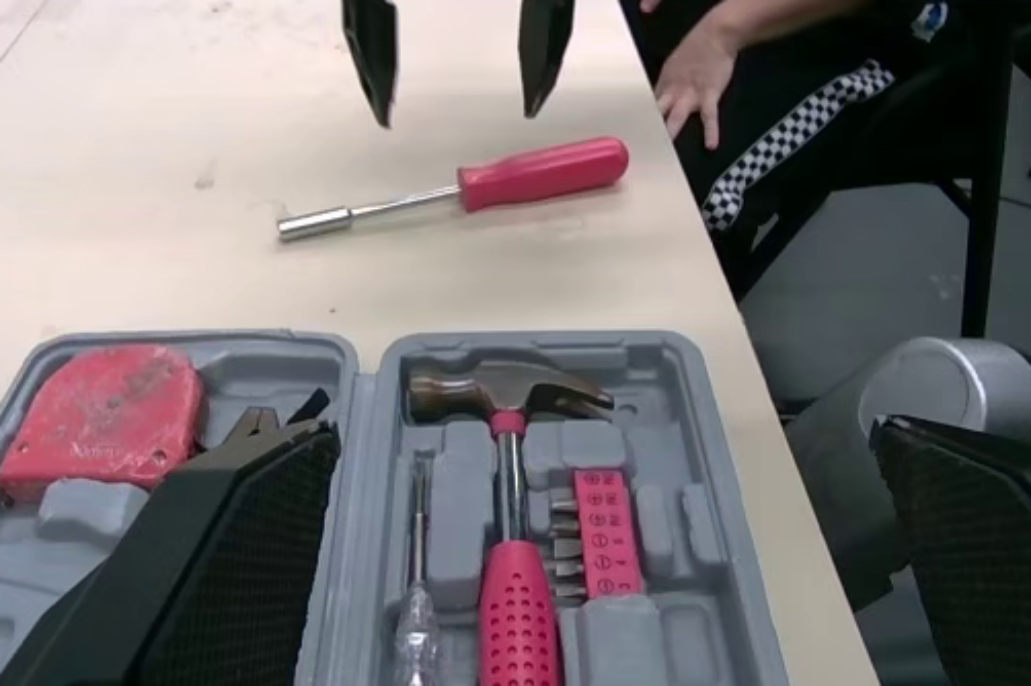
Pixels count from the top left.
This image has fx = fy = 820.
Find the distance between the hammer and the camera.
around 239 mm
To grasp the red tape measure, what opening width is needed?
around 58 mm
